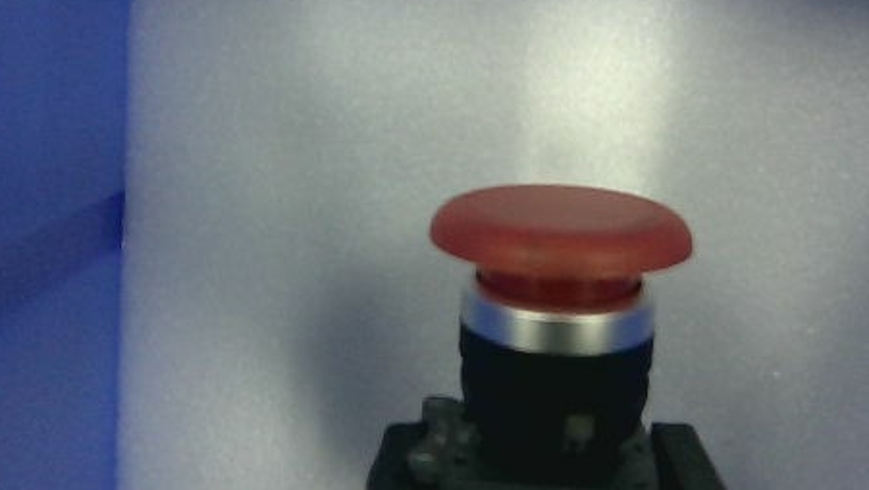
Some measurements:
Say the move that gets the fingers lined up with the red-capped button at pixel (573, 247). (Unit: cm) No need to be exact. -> 0 centimeters to the right, 5 centimeters up
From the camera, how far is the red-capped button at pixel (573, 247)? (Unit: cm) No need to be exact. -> 13 centimeters
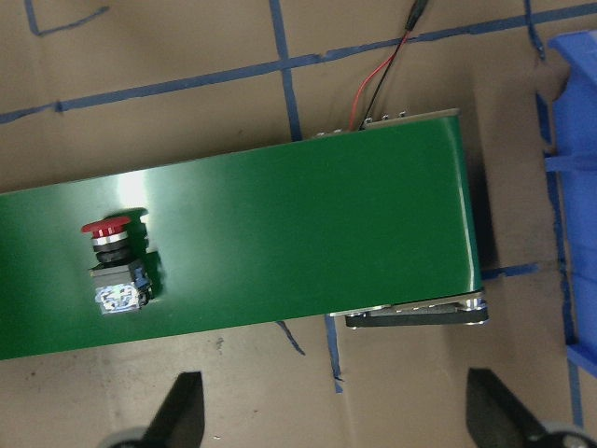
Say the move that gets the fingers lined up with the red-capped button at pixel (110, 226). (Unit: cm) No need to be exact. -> 17 centimeters to the left, 3 centimeters up
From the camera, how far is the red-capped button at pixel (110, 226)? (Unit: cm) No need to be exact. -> 37 centimeters
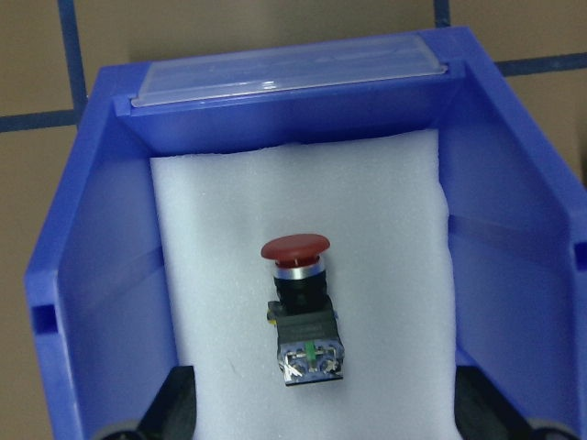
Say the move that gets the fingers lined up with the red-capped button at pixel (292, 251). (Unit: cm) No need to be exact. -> 1 centimeter to the left, 3 centimeters up
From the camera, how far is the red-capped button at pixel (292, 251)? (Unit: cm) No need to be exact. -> 22 centimeters
